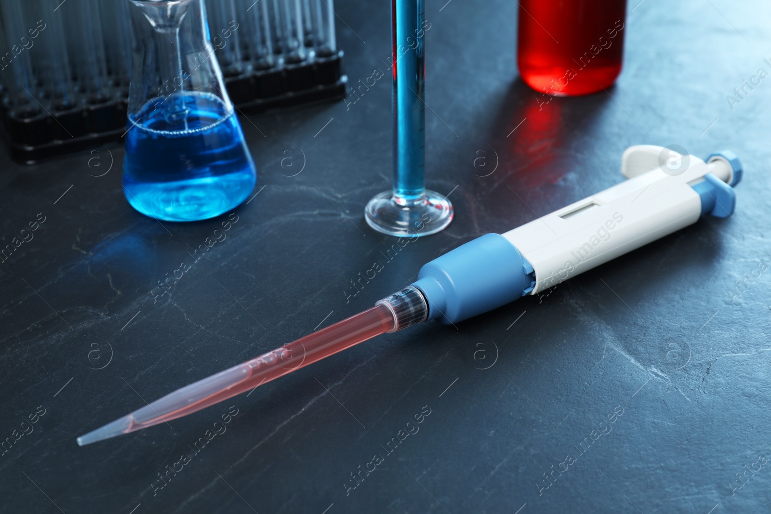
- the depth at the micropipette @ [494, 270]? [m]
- 0.508 metres
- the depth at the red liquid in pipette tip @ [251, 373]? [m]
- 0.473 metres
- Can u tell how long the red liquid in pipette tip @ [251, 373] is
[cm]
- 12.7 centimetres
